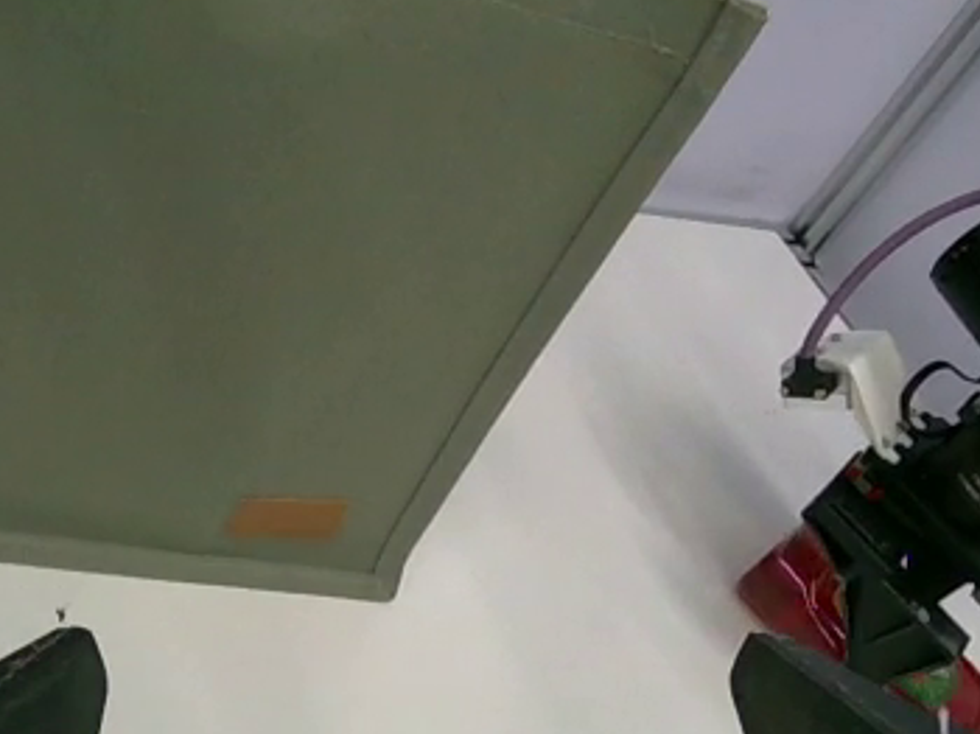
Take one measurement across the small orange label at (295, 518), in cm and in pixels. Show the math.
True size: about 4.9 cm
Opposite edges: (234, 516), (346, 520)
Apparent size = sqrt((346 - 234)^2 + (520 - 516)^2) = 112 px
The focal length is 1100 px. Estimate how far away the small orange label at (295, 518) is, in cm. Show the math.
Depth = focal length * true size / apparent size = 1100 * 4.9 / 112 = 48.1 cm
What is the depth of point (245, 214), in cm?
34.9
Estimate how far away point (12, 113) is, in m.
0.307
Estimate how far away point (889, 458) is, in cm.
53.8
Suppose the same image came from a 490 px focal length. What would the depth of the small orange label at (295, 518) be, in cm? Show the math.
Depth = focal length * true size / apparent size = 490 * 4.9 / 112 = 21.4 cm
